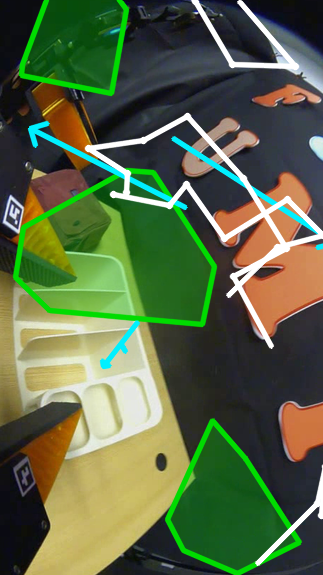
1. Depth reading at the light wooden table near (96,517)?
Depth: 25.4 centimetres.
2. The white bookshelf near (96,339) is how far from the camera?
Depth: 44.5 centimetres.
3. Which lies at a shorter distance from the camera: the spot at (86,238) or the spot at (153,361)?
The spot at (86,238) is closest.
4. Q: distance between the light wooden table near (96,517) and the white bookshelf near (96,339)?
The distance is about 38.1 centimetres.
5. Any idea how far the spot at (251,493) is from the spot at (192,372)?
Best guess: 39.5 centimetres.
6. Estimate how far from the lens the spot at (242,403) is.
I'd estimate 45.2 centimetres.
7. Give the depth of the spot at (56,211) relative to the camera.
It's about 50.1 centimetres away.
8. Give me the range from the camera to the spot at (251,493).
That's 35.6 centimetres.
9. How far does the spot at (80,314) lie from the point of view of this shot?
Somewhere near 49.8 centimetres.
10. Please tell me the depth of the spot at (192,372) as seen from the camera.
That's 58.5 centimetres.
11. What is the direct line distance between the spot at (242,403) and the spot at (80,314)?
They're about 48.6 centimetres apart.
